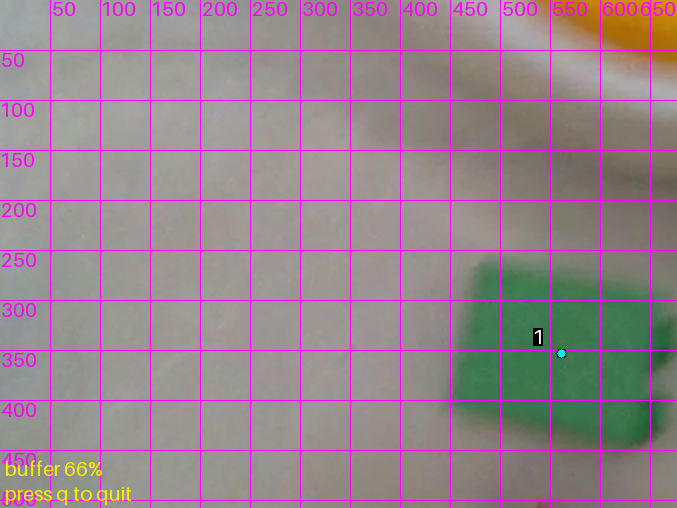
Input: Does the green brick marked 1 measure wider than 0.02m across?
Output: yes
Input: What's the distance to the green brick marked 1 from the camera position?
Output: 0.183m
